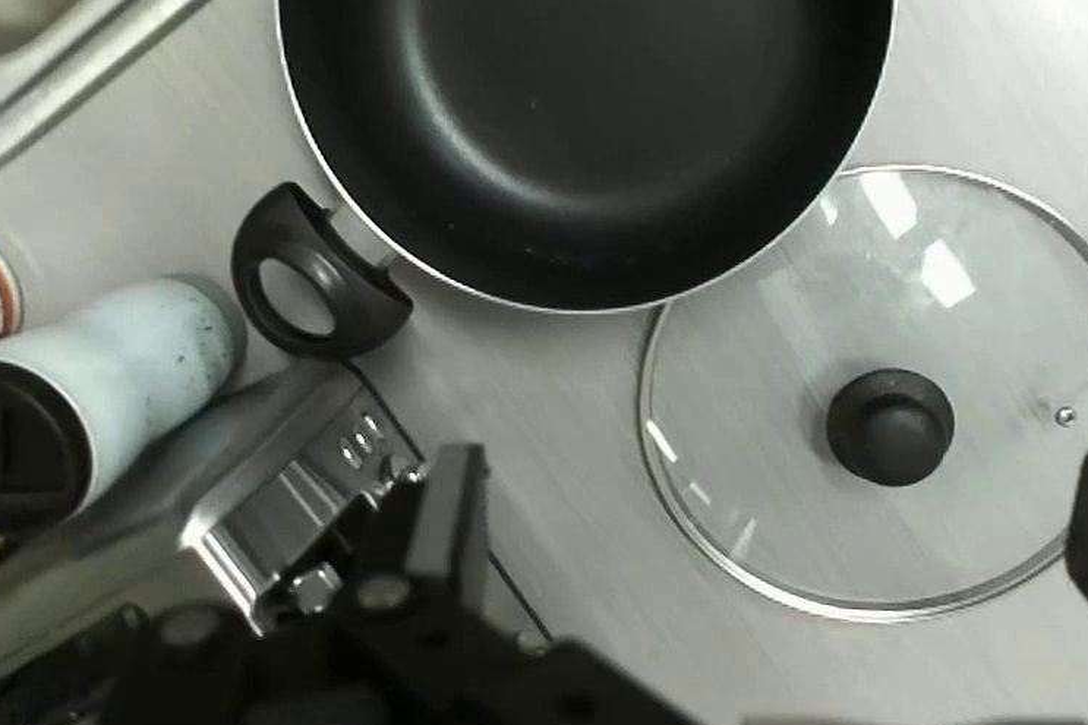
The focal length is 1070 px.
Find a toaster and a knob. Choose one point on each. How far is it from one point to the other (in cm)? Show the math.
Toaster: pixel (221, 491), depth ≈ 48.1 cm
Knob: pixel (889, 426), depth ≈ 51.8 cm
Gap in the image plane ≈ 31.1 cm
Depth gap = 51.8 − 48.1 = 3.7 cm
Straight-line distance = √(gap in the image plane² + depth gap²) = √(31.1² + 3.7²) = 31.3 cm
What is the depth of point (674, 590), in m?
0.620
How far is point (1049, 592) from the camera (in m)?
0.583
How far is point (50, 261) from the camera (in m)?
0.632
